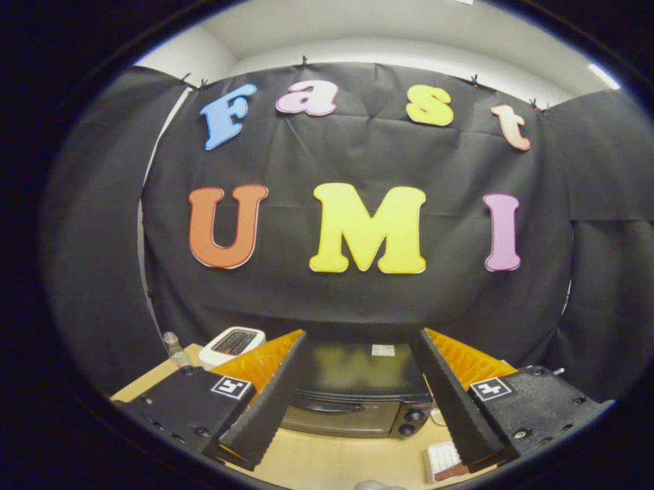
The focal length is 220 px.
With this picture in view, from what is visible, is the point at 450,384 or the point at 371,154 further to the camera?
the point at 371,154

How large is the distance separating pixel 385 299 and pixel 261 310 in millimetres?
394

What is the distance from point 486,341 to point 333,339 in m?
0.564

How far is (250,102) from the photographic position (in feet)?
2.278

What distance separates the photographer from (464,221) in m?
0.599

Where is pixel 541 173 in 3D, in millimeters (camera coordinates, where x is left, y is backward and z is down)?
(-848, -509, -356)

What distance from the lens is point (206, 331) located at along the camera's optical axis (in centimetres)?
66.5

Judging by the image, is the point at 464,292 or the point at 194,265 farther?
the point at 194,265

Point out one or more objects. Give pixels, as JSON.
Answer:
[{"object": "wooden table", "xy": [334, 463]}]

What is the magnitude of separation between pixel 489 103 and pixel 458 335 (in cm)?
113.2

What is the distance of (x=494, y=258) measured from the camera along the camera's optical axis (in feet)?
1.841

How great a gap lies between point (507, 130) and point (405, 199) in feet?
2.033

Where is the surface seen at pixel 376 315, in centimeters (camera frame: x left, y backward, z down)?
(-14.2, -61.8, 24.4)

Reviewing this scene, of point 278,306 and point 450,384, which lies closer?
point 450,384

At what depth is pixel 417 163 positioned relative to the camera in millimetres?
635

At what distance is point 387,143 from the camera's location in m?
0.646

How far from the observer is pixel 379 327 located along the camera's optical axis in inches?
24.07

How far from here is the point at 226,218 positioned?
0.687 metres
